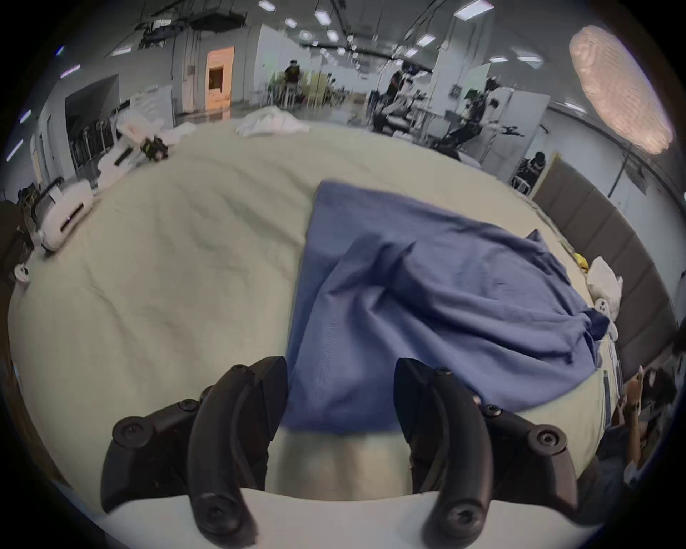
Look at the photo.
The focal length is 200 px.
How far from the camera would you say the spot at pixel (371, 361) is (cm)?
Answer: 13.6 centimeters
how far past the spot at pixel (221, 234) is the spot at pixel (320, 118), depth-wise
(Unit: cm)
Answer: 321.6 centimeters
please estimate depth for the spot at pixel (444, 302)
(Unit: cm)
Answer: 17.0 centimeters
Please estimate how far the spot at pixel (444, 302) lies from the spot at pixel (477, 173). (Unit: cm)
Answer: 86.9 centimeters
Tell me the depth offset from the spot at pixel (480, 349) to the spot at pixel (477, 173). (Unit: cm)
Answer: 53.9 centimeters
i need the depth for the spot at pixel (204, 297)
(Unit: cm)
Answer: 14.4 centimeters
